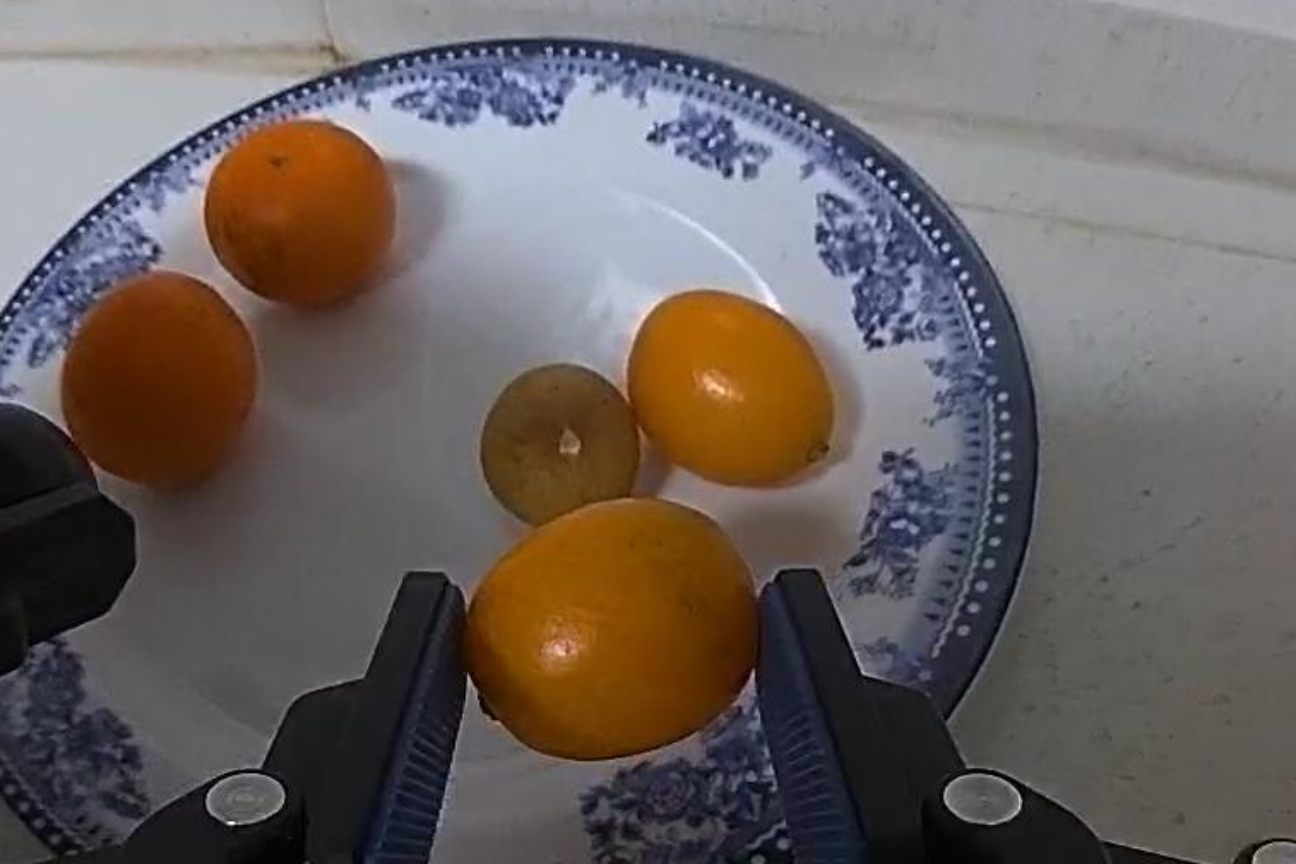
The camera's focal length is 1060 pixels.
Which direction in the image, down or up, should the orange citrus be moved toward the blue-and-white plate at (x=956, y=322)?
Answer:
Up.
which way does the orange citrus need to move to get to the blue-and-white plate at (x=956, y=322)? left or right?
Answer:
Right.
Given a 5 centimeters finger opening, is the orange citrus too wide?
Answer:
No.
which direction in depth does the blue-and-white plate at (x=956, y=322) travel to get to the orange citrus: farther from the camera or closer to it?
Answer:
Closer.
